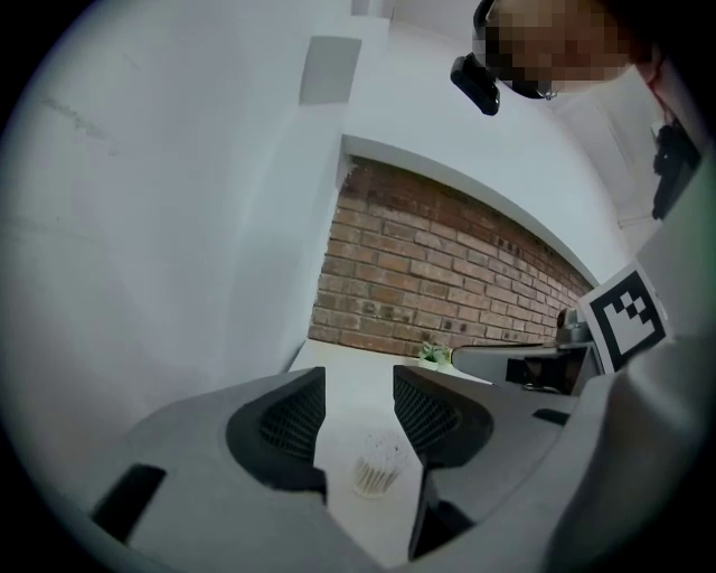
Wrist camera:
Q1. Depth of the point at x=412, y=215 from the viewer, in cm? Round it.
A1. 58 centimetres

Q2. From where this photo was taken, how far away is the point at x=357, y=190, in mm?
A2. 564 millimetres

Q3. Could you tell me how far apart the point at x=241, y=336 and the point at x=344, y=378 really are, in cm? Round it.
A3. 26 centimetres

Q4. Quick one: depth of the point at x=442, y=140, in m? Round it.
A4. 0.43 metres

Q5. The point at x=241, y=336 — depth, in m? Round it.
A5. 0.34 metres

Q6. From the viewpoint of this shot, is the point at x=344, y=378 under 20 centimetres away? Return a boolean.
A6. false

